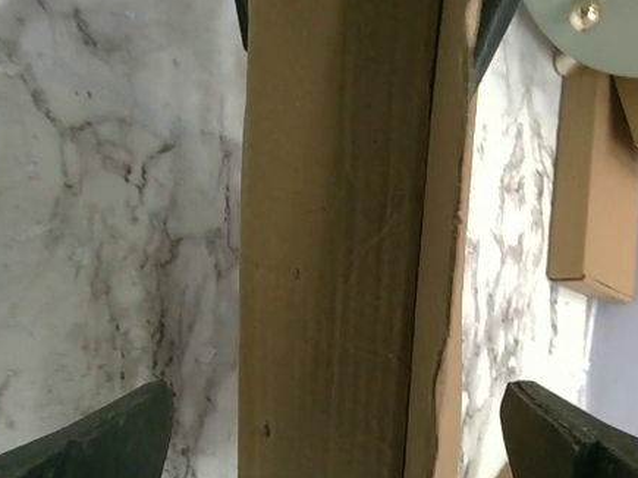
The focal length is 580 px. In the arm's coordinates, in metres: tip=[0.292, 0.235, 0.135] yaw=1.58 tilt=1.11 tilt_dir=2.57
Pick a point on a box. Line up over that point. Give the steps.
Box: at (361, 110)
Going straight down, the gripper lands at: (116, 361)
Error right in the image ≈ -0.012 m, ignoring height (the point only appears right of the landing spot because of the viewpoint)
Error up in the image ≈ 0.064 m
Image right, in the arm's axes = (cos(yaw), sin(yaw)) = (cos(1.58), sin(1.58)) = (-0.009, 1.000)
Image up, in the arm's axes = (-sin(yaw), cos(yaw)) = (-1.000, -0.009)
Move = error right * image right + error up * image up = -0.012 * (-0.009, 1.000) + 0.064 * (-1.000, -0.009) = (-0.064, -0.013) m
Target = tip + move = (0.292, 0.235) + (-0.064, -0.013) = (0.228, 0.222) m
Length of the move = sqrt((-0.064)^2 + (-0.013)^2) = 0.065 m
Already lined up (within 0.02 m)? 0.065 >= 0.02, so no
